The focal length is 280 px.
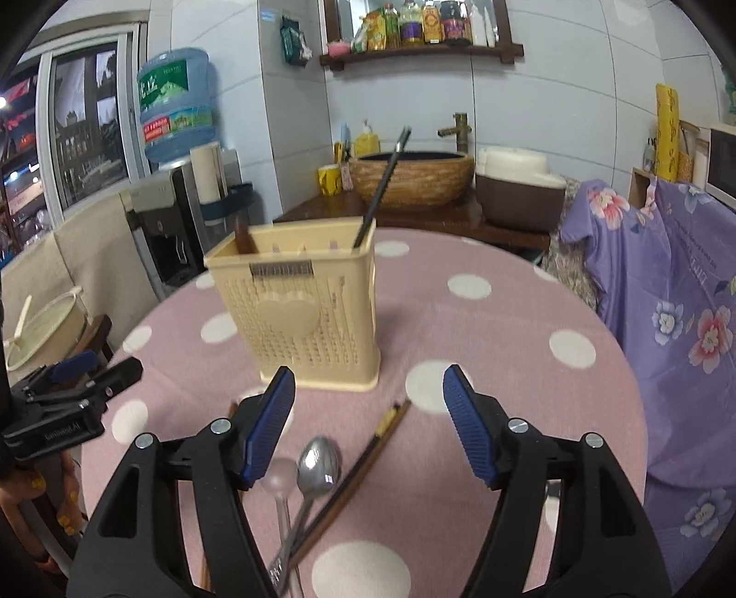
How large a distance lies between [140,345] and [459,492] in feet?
1.637

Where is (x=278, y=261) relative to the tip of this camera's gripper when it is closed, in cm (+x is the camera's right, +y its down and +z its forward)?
(-6.8, -6.3, 7.1)

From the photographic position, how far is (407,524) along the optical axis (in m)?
0.163

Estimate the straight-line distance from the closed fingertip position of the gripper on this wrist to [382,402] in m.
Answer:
0.154

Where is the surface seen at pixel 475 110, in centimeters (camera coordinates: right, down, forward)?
(39.3, -69.3, 82.6)

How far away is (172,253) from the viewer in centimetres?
85.4

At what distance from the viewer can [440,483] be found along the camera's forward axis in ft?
0.624

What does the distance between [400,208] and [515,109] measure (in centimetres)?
63.6

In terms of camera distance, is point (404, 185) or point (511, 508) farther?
point (404, 185)

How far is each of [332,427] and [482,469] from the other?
206 mm

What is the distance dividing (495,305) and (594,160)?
943 mm

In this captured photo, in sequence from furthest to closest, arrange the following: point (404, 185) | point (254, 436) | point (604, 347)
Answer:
1. point (404, 185)
2. point (604, 347)
3. point (254, 436)

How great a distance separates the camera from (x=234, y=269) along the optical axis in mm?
210

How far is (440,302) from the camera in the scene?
0.397 meters

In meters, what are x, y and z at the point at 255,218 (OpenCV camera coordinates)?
(-0.412, -0.286, 0.942)

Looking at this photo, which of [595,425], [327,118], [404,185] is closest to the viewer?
[595,425]

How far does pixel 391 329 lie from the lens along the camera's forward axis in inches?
14.15

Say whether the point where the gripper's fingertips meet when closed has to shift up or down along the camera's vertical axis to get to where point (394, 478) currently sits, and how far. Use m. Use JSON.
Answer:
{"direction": "down", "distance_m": 0.113}

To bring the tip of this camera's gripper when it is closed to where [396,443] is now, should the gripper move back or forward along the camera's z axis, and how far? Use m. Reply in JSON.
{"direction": "forward", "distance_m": 0.098}

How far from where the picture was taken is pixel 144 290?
844mm

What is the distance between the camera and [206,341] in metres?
0.364

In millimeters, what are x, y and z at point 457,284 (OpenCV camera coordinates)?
(141, -21, 434)

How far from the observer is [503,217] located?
23.36 inches

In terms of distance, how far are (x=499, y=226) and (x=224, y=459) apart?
705 millimetres

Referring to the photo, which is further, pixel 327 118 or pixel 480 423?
pixel 327 118

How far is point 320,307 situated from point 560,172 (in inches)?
43.18
